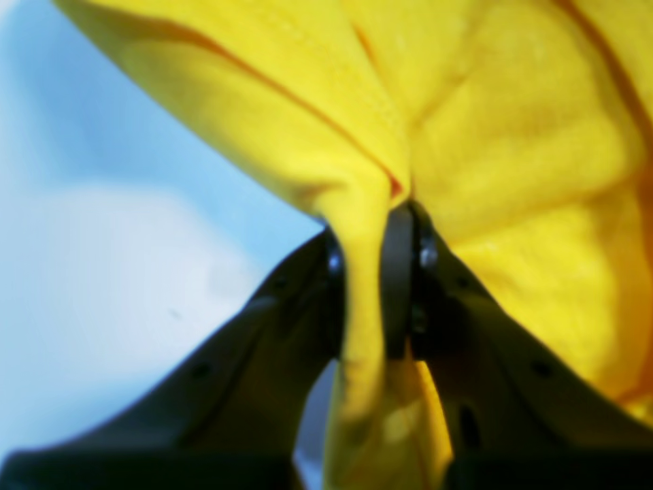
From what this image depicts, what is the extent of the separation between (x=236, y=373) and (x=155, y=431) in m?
0.013

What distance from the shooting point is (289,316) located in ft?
0.262

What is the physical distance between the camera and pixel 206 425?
0.175 feet

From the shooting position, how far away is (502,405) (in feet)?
0.190

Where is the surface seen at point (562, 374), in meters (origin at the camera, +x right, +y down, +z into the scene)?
(0.039, 0.022, 0.056)

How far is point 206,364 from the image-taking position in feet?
0.215

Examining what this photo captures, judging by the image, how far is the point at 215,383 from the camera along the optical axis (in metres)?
0.060

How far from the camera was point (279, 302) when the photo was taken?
0.262 feet

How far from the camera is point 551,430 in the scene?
47 millimetres

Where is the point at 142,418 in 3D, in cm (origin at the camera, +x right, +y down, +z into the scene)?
(-2.6, 2.4, 5.6)

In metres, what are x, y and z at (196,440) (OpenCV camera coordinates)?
(-0.017, 0.026, 0.052)

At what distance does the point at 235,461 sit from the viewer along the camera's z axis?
40 mm

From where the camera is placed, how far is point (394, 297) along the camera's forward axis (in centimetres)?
9.3
